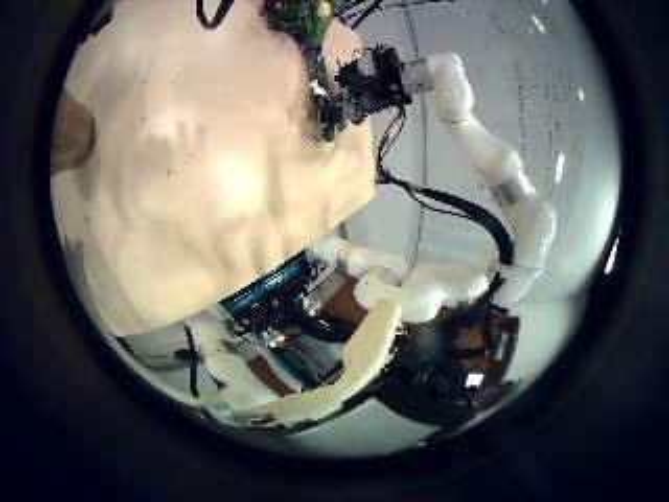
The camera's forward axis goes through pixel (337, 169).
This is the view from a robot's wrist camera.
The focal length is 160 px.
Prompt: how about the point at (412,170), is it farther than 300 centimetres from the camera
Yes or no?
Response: No.

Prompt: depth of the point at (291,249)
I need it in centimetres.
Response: 41.3 centimetres.

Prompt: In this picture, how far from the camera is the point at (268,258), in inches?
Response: 14.0 inches.

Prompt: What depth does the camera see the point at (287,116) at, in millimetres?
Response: 373 millimetres.

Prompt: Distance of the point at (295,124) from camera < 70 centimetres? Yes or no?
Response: Yes.

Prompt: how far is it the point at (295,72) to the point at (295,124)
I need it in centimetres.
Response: 14.4 centimetres.

